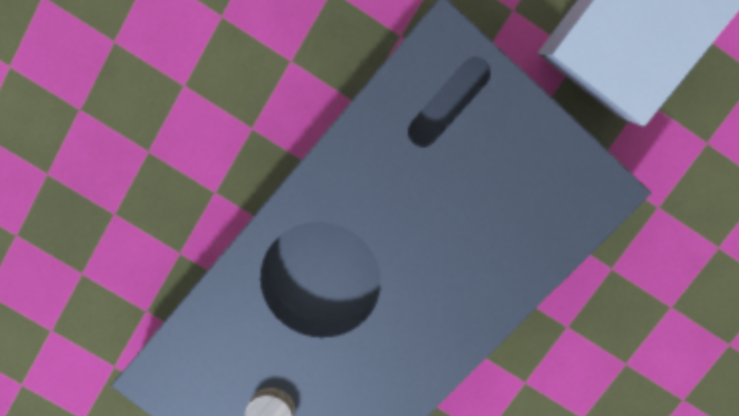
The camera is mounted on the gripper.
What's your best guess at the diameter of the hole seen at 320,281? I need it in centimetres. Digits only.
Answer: 3.8
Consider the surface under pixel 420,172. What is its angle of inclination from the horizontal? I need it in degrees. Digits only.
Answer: 0
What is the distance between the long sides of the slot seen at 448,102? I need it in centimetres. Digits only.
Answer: 0.9
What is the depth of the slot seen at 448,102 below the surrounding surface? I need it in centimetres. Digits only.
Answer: 0.9
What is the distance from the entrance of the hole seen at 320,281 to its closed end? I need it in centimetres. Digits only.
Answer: 1.2
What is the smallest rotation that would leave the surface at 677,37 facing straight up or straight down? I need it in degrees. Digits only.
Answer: 0
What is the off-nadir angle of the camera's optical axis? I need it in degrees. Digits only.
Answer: 13
